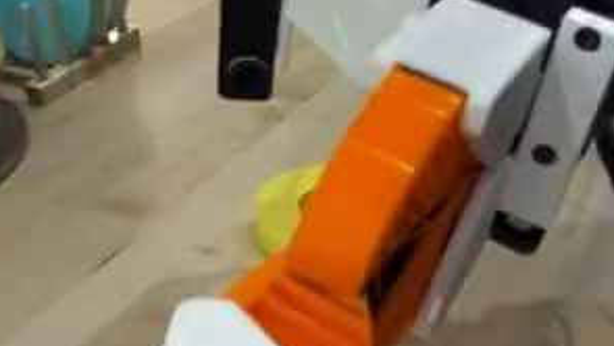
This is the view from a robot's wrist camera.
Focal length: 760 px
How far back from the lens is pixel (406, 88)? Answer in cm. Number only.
14.7
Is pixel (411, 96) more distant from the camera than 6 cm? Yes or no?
Yes
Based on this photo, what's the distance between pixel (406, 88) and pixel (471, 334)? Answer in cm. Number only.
27.1
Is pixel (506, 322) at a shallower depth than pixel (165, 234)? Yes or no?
Yes
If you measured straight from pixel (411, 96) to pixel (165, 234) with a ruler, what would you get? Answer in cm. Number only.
33.8
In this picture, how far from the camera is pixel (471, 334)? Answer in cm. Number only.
38.9
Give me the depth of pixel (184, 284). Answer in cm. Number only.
42.5
